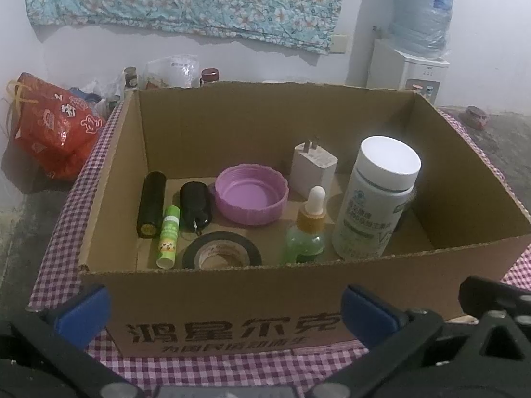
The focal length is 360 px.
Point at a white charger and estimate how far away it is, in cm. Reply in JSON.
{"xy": [314, 167], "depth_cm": 42.6}
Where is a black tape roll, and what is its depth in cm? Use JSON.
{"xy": [223, 256], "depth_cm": 40.5}
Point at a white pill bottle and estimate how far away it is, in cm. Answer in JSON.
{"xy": [377, 198], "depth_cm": 32.4}
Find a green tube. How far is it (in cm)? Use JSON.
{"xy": [167, 234], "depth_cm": 42.5}
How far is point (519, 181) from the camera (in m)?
1.271
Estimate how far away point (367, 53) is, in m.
1.475
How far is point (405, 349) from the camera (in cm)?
7.3
